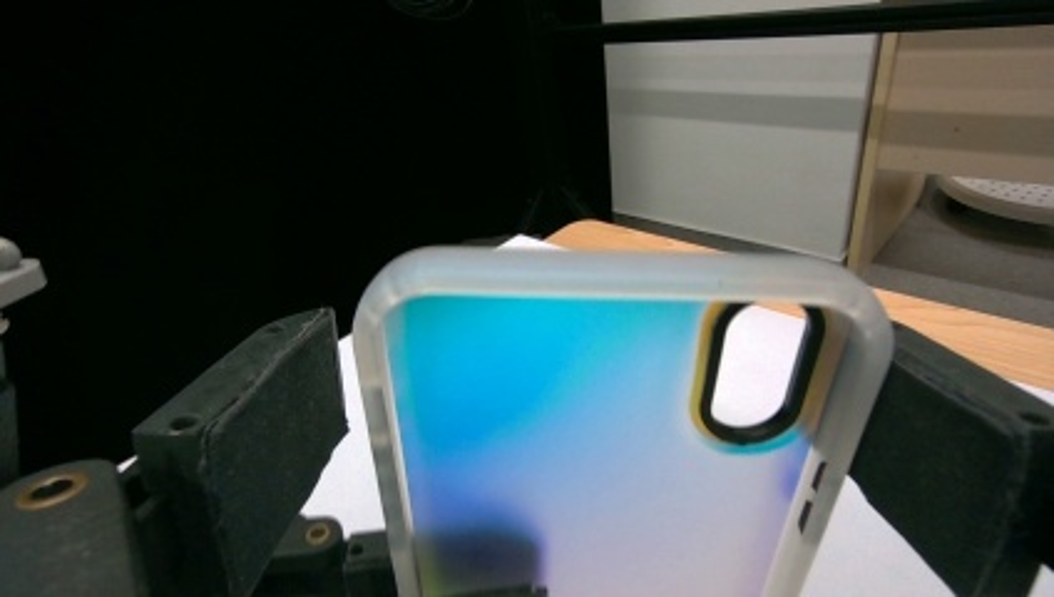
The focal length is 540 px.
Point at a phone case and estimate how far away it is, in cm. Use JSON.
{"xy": [575, 483], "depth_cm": 8.2}
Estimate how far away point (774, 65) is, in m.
1.284
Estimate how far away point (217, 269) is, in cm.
107.6
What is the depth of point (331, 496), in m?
0.324
